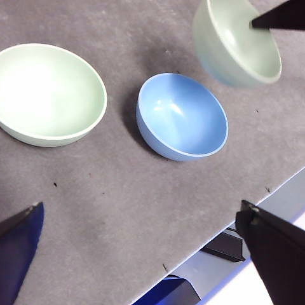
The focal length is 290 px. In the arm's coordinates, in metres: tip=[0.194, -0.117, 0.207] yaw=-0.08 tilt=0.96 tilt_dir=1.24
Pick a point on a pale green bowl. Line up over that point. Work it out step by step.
Pale green bowl: pixel (236, 42)
Spot straight below the gripper: (77, 279)
Offset right in the image ≈ 0.181 m
Offset up in the image ≈ 0.313 m
Image right, in the arm's axes = (cos(yaw), sin(yaw)) = (cos(-0.08), sin(-0.08)) = (0.997, -0.080)
Image up, in the arm's axes = (-sin(yaw), cos(yaw)) = (0.080, 0.997)
Move = offset right × image right + offset up × image up = 0.181 × (0.997, -0.080) + 0.313 × (0.080, 0.997) = (0.205, 0.298) m
Target = tip + move = (0.194, -0.117) + (0.205, 0.298) = (0.399, 0.181) m
Distance to move = √(0.205² + 0.298²) = 0.362 m
Lined up before the move (within 0.02 m)? 0.362 ≥ 0.02, so no
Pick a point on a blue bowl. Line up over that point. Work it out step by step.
Blue bowl: pixel (182, 116)
Spot straight below the gripper: (77, 279)
Offset right in the image ≈ 0.134 m
Offset up in the image ≈ 0.239 m
Image right, in the arm's axes = (cos(yaw), sin(yaw)) = (cos(-0.08), sin(-0.08)) = (0.997, -0.080)
Image up, in the arm's axes = (-sin(yaw), cos(yaw)) = (0.080, 0.997)
Move = offset right × image right + offset up × image up = 0.134 × (0.997, -0.080) + 0.239 × (0.080, 0.997) = (0.153, 0.228) m
Target = tip + move = (0.194, -0.117) + (0.153, 0.228) = (0.347, 0.111) m
Distance to move = √(0.153² + 0.228²) = 0.275 m
Lined up before the move (within 0.02 m)? 0.275 ≥ 0.02, so no
